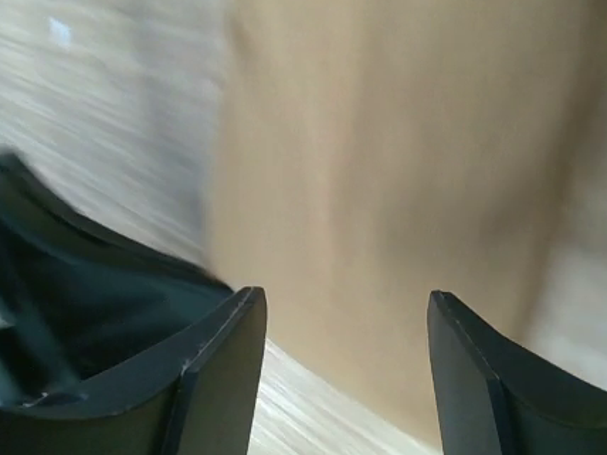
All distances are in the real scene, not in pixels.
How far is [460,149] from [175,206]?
0.181m

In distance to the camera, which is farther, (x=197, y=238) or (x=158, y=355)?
(x=197, y=238)

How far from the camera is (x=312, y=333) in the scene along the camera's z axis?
0.256 meters

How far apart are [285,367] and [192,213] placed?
96mm

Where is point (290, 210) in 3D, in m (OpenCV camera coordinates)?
(-0.005, -0.007, 0.247)

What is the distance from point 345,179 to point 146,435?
16.2 cm

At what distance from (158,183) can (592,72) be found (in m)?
0.238

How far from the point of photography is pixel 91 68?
0.343 metres

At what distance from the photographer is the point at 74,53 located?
1.161 feet

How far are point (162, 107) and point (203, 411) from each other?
23.4 centimetres

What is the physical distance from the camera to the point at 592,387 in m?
0.077

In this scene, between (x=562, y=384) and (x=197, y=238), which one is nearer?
(x=562, y=384)

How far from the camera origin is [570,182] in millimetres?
156

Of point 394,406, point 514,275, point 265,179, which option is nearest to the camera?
point 514,275

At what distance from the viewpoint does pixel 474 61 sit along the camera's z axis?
0.169 m

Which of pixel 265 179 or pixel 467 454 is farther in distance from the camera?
pixel 265 179

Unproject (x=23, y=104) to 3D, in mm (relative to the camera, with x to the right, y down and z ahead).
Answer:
(-206, -91, 429)

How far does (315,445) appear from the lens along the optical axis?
276 millimetres

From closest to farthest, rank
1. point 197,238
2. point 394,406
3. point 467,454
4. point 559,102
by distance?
point 467,454
point 559,102
point 394,406
point 197,238

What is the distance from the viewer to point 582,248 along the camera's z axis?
158mm

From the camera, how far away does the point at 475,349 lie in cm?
9.6

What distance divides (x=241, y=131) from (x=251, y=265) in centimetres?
6.6

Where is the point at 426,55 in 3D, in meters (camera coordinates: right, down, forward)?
(0.041, -0.057, 0.180)
